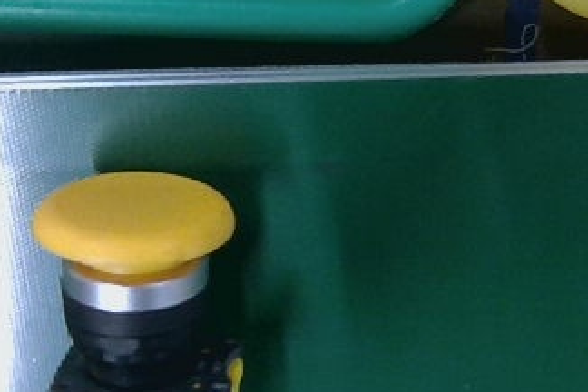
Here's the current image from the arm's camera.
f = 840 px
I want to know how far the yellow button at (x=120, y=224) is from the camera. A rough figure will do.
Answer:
approximately 166 mm
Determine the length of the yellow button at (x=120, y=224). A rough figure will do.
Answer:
approximately 39 mm
